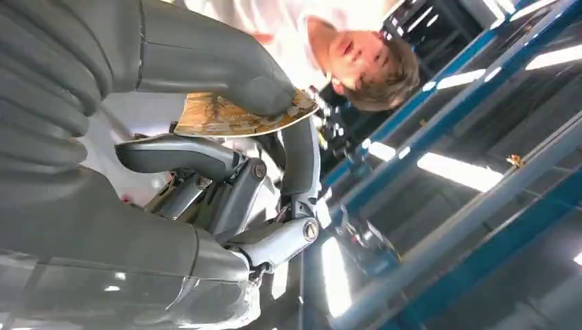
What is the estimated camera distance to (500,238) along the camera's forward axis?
6.559 feet

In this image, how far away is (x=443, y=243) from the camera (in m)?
2.250

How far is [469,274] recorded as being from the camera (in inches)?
80.35

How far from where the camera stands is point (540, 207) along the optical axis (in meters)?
1.970
